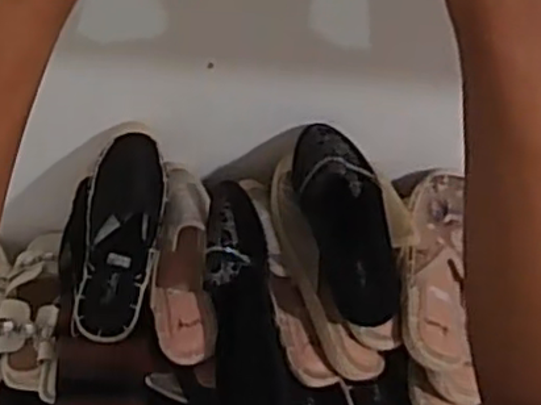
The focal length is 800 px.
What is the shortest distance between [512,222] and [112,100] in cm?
59.5

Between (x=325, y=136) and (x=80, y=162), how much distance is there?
29.0 cm

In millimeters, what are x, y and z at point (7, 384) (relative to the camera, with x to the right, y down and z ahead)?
(-312, 217, 902)

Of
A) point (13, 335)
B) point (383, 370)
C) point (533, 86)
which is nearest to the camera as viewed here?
point (533, 86)

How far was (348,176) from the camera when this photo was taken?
84.0 cm

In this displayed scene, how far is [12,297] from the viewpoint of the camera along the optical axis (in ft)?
3.19

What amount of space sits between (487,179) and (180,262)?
0.51 meters

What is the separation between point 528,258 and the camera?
40.4cm

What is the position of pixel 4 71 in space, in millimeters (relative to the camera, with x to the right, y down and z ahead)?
(-119, -59, 346)

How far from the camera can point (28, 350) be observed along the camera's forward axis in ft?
3.00

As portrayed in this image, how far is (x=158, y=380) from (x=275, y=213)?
0.23 m

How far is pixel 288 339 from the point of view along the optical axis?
843 millimetres

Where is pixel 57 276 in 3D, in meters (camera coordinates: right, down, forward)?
(-0.266, 0.093, 0.965)

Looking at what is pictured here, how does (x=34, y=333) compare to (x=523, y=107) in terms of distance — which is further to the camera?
(x=34, y=333)

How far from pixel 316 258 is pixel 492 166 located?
18.16 inches

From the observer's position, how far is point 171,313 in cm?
84.7

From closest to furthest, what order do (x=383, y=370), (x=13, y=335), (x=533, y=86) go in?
(x=533, y=86) < (x=383, y=370) < (x=13, y=335)

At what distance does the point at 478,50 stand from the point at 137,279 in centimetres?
53.8

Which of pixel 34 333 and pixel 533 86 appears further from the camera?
pixel 34 333

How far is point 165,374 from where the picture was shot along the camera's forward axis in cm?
86.5

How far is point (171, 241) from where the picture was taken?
2.847 feet

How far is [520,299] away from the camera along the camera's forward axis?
411 millimetres

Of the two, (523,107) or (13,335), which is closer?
(523,107)
